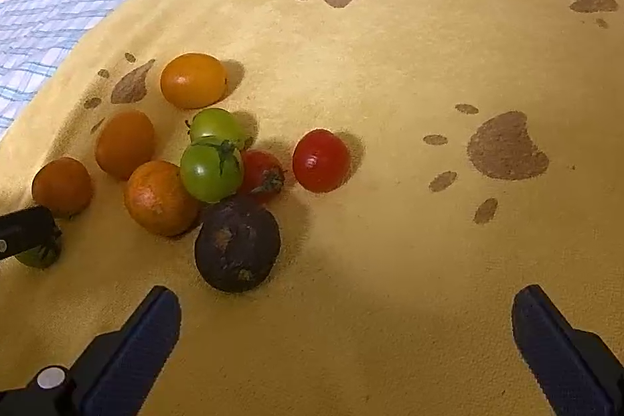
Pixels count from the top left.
If air were blown at the green fruit at 210,167 from the outside inward toward the photo's middle, which way would the green fruit at 210,167 be pushed, right or left?
right
Someone behind the camera has a finger on the red tomato at 321,155. Should I tell them to slide it right or left to reach the green fruit at 210,167?
left
